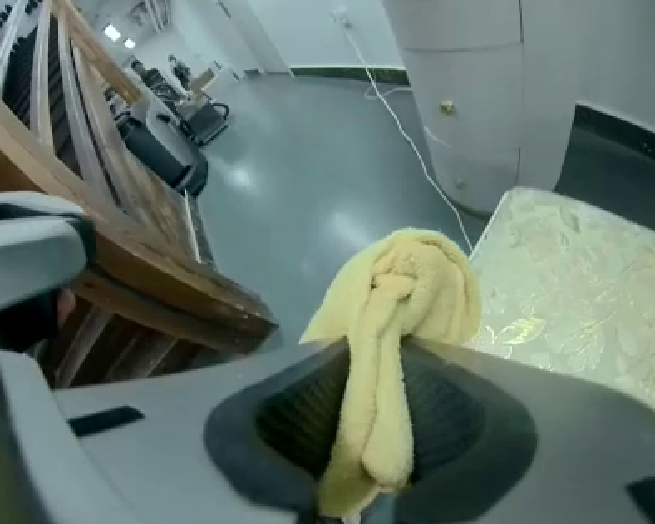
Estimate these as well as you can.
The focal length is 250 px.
<question>which of pixel (384,75) and pixel (260,47) does the camera see from farther away</question>
<answer>Pixel (260,47)</answer>
<question>Find the depth of the cloth at pixel (401,285).</question>
<answer>Approximately 10.0 centimetres</answer>
<question>What depth would a depth sensor at the camera report for pixel (476,57)?</question>
<answer>Approximately 25.5 centimetres</answer>
